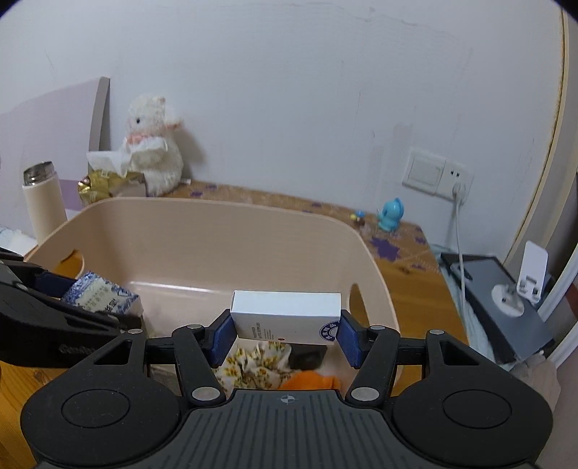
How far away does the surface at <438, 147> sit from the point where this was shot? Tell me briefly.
Roughly 19.3 in from the viewpoint.
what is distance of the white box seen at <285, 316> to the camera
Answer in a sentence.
The camera is 4.9 in from the white box seen at <285, 316>.
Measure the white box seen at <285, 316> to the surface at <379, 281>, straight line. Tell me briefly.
Roughly 4.1 in.
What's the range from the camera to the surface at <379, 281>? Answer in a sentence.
It's roughly 7.8 in from the lens.
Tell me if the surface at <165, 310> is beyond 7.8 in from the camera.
Yep.
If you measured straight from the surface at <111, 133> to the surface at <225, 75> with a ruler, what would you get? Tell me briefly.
About 14.9 in apart.
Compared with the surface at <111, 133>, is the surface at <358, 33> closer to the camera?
Yep.
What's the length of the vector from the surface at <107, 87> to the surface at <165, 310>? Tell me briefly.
About 26.1 in, straight-line.
